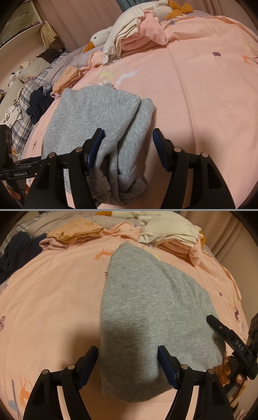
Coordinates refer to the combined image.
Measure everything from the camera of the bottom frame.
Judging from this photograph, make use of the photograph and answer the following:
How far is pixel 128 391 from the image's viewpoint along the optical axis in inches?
3.20

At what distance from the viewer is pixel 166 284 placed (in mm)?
151

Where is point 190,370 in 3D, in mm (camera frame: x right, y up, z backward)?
(51, -41, -63)

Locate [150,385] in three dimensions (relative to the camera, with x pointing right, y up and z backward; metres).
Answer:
(0.022, -0.066, -0.085)

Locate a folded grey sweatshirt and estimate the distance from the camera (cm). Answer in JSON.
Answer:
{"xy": [145, 307], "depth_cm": 11.2}

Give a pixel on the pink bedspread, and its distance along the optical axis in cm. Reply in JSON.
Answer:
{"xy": [48, 291], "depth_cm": 14.2}

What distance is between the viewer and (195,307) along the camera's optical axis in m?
0.154

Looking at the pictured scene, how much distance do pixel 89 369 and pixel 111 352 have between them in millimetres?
28

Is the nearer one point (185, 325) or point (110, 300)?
point (110, 300)

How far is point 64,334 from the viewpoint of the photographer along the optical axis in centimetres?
12.1

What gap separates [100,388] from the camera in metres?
0.103

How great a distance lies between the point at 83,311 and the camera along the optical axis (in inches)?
5.58

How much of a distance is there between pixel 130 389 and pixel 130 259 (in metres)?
0.180

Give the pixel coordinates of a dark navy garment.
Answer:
(16, 251)

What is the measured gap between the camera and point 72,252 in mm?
201

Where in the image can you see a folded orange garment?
[76,228]

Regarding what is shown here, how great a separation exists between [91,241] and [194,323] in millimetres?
406

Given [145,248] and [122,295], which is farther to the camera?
[145,248]

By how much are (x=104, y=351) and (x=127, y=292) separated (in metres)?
0.073

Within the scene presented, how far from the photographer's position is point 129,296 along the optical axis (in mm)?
116
